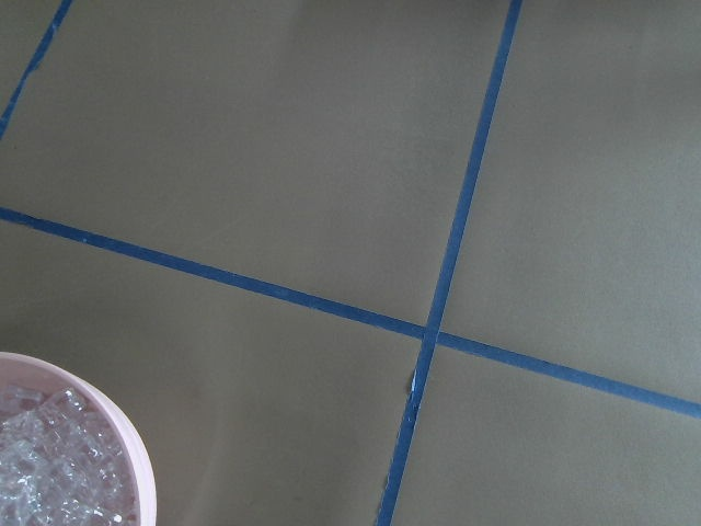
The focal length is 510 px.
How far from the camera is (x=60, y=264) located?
408 millimetres

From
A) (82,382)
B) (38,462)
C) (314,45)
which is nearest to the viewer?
(82,382)

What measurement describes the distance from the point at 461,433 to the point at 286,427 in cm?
12.9

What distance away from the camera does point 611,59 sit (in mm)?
448

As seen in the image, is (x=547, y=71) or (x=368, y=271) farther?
(x=547, y=71)

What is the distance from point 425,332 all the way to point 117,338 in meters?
0.238

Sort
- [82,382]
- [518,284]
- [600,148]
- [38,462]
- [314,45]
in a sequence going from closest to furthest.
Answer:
[82,382] < [38,462] < [518,284] < [600,148] < [314,45]

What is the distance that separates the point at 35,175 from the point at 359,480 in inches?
14.30

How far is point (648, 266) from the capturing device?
40.1cm

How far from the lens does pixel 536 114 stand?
0.435m

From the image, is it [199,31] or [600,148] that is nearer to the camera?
[600,148]

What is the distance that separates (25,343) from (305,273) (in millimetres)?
223

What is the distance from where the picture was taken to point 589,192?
1.368ft

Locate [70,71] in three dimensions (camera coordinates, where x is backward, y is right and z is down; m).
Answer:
(-0.453, -0.252, -0.170)

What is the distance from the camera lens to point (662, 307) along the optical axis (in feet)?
1.290

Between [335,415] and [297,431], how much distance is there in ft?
0.099

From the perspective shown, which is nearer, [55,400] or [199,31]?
[55,400]

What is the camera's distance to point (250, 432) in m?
0.374

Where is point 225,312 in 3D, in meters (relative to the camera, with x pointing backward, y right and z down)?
(-0.397, -0.099, 0.040)

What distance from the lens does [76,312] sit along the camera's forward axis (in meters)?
0.398

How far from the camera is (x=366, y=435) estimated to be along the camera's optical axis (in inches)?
14.67

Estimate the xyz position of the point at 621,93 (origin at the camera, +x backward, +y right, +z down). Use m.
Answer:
(-0.439, 0.234, -0.146)

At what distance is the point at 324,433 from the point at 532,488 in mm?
154
